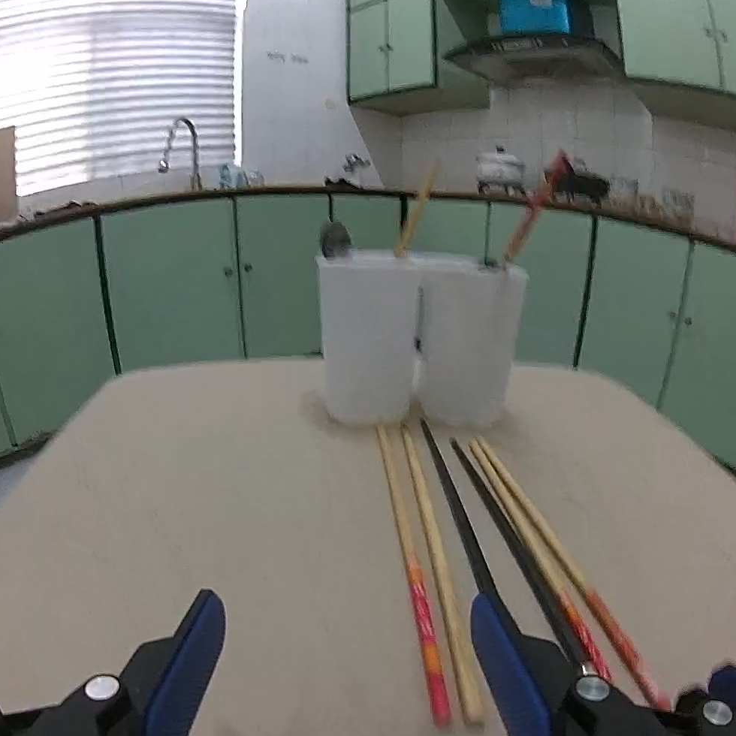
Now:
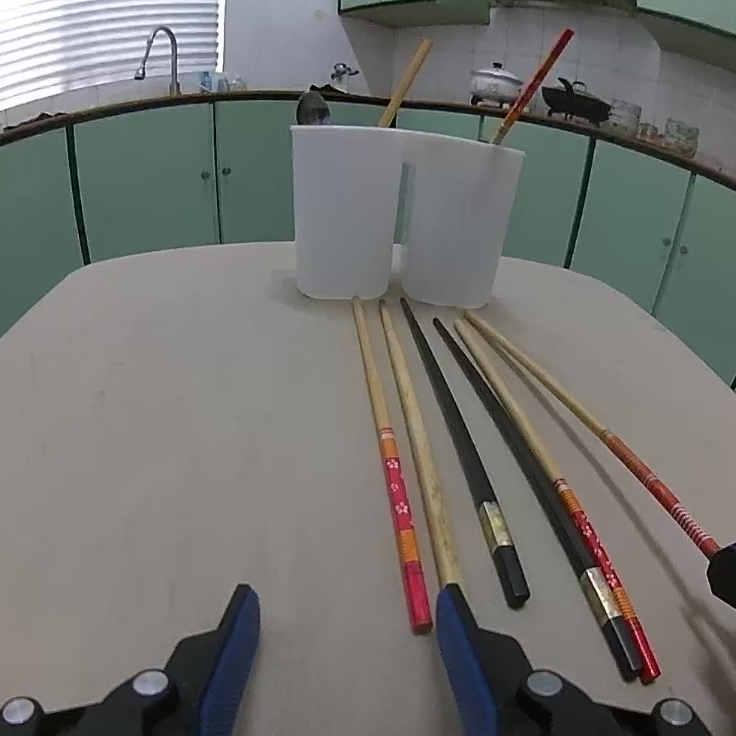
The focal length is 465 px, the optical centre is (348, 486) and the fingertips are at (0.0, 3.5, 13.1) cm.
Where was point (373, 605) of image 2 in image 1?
[403, 709]
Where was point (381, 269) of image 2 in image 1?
[402, 390]
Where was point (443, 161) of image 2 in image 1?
[456, 289]
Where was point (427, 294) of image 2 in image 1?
[444, 411]
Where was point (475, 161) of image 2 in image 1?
[485, 290]
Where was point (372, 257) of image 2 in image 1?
[394, 381]
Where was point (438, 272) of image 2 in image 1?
[454, 391]
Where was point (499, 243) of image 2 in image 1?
[510, 358]
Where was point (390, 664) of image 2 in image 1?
out of view
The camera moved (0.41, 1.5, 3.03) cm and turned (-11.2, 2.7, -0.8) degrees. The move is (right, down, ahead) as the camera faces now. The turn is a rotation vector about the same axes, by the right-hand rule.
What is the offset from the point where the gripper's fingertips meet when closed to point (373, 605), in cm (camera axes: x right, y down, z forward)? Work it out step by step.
Same point in image 1: (403, 709)
Lens distortion: too large to triangulate
Depth ≈ 13.5 cm
Right of the camera = (x - centre x) × depth / focal length = (373 - 348) × 13.5 / 465 = 0.7 cm
Down from the camera = (y - centre y) × depth / focal length = (605 - 486) × 13.5 / 465 = 3.5 cm
From the fingertips = (right, down, depth) - fingertips = (0.7, 3.5, 13.5) - (0.0, 3.5, 13.1) = (0.7, 0.0, 0.4) cm
Between the fingers? yes
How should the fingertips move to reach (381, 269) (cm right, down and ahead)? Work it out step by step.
Same point in image 1: (402, 390)
Lens distortion: too large to triangulate
Depth ≈ 29.0 cm
Right of the camera ≈ 2.2 cm
Down from the camera ≈ -14.7 cm
From the fingertips = (right, down, depth) - fingertips = (2.2, -14.7, 29.0) - (0.0, 3.5, 13.1) = (2.2, -18.2, 15.9) cm
Between the fingers? no
